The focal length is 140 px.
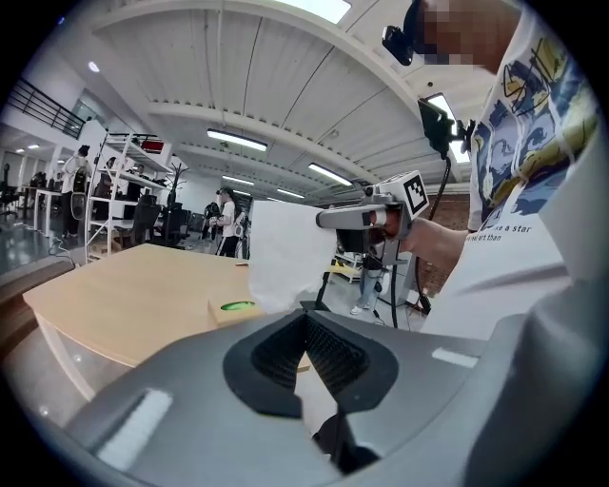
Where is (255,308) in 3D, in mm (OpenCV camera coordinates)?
(-144, 202, 397)

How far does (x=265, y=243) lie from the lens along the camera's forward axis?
0.642ft

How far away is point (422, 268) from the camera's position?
261.9 cm

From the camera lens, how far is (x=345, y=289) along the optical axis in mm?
3004

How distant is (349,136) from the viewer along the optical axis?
2.079m

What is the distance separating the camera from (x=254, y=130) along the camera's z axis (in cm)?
207.5

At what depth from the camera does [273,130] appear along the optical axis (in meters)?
2.155

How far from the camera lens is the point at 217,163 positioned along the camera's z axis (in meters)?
4.029

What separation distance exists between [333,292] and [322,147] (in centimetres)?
291.8

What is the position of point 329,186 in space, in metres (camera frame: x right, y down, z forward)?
(0.874, -1.825, 4.564)

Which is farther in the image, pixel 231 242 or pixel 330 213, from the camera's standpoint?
pixel 231 242

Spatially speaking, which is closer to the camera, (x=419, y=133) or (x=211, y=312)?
(x=211, y=312)

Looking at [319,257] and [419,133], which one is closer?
[319,257]

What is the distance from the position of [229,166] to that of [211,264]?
4784 mm

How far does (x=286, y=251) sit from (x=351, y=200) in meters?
5.164

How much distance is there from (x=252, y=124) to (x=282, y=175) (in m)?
2.305

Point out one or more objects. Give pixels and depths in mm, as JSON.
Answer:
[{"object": "box", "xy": [231, 308], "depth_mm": 364}, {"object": "tissue", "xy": [281, 257], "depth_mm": 202}]

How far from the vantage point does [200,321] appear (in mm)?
370
